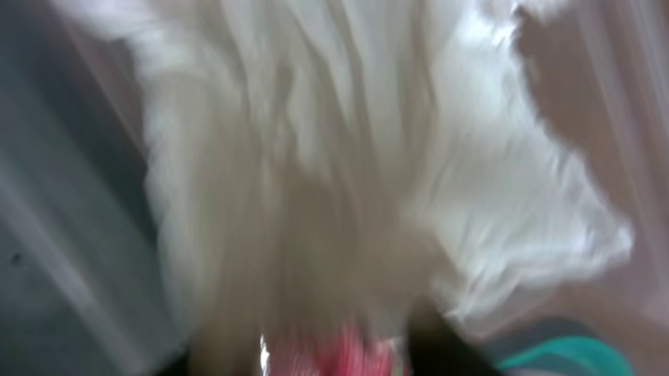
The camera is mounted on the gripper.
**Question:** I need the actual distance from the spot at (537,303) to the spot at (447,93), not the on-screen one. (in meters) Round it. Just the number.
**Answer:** 0.17

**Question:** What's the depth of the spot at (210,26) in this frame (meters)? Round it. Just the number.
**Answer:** 0.19

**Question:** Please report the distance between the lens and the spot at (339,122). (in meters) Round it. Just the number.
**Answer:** 0.20

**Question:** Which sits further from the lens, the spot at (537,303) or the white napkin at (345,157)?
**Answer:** spot at (537,303)

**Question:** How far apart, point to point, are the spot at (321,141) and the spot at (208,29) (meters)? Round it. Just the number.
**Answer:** 0.09

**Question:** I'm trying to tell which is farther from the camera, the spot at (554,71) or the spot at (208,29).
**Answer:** spot at (554,71)

